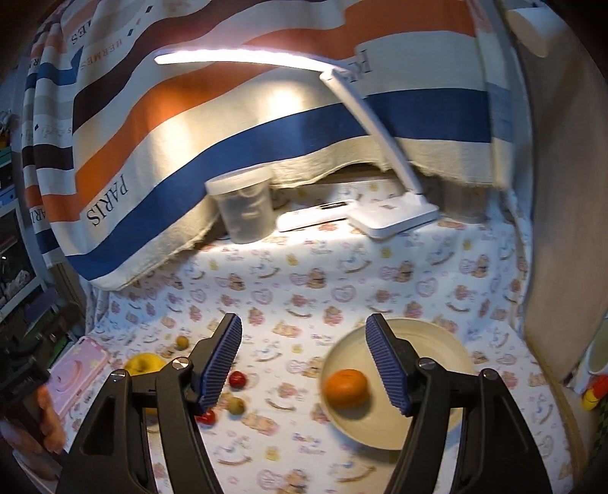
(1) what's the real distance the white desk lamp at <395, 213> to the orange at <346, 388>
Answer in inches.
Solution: 9.2
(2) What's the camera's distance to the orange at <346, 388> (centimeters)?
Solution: 21.4
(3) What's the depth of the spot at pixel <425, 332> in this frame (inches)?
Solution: 11.2
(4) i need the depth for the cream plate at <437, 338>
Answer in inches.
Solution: 10.6
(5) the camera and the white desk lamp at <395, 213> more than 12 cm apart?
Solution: yes
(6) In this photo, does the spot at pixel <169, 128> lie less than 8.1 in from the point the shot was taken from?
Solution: no
